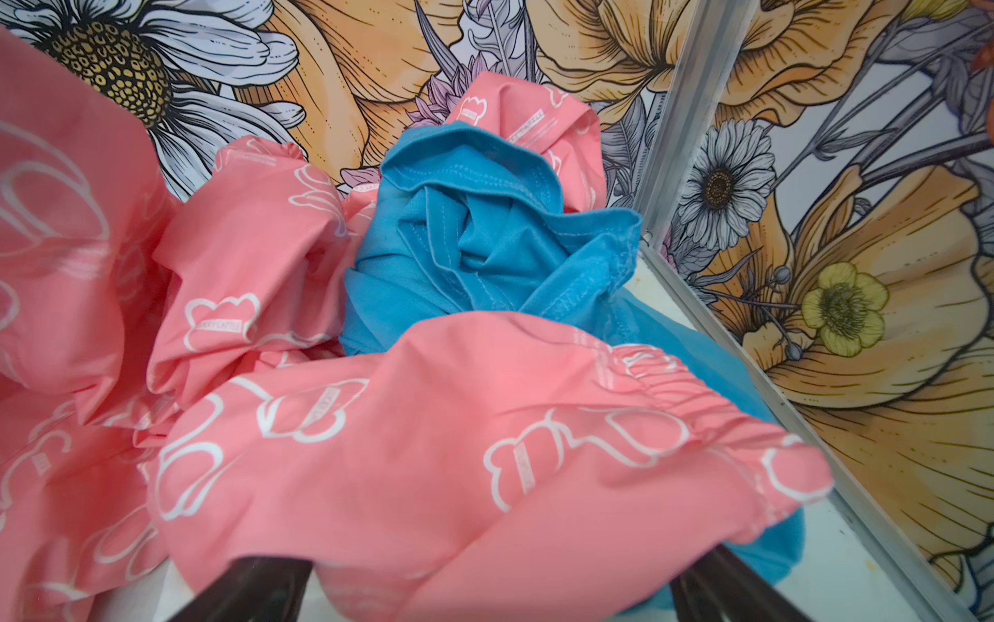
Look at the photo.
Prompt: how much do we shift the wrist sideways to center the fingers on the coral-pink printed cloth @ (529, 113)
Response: right by 35 millimetres

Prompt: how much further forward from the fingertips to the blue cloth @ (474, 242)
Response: 102 millimetres

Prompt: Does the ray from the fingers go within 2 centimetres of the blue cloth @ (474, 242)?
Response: nope

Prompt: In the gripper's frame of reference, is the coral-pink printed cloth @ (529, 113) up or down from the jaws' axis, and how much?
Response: up by 105 millimetres

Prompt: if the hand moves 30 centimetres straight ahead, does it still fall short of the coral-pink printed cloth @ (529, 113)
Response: nope

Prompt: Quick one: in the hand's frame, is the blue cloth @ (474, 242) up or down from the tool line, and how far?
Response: up by 47 millimetres

